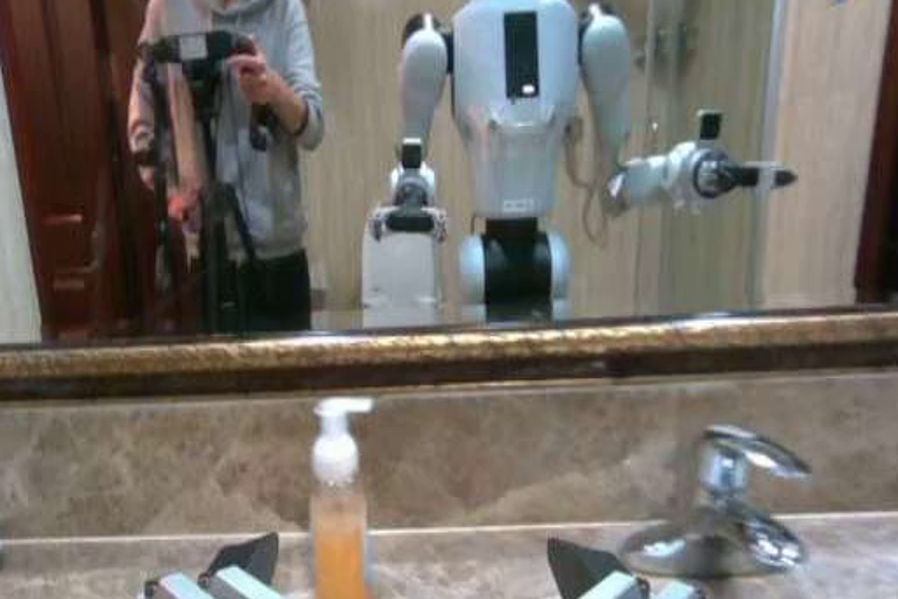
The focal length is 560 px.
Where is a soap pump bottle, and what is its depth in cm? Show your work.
Position in the image: (336, 514)
Endpoints: (310, 505), (364, 506)
Span in the image = √((364 − 310)² + (506 − 505)²) = 54 px
Real span ≈ 4.2 cm
Distance = focal length × real span / span in the image = 560 × 4.2 / 54 = 43.6 cm
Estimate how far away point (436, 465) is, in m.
0.52
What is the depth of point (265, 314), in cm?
132.1
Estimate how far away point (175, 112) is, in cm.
124.3
